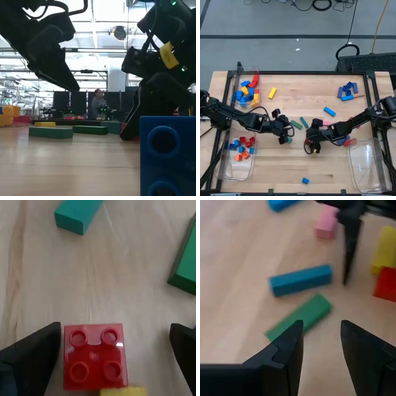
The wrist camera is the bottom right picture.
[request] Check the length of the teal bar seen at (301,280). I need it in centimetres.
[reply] 7.1
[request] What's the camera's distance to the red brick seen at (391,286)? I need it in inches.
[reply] 7.6
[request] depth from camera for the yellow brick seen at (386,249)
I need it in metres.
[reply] 0.224
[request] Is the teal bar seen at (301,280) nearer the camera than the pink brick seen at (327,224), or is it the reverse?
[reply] teal bar
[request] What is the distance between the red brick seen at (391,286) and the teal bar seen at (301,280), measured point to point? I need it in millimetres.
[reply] 101
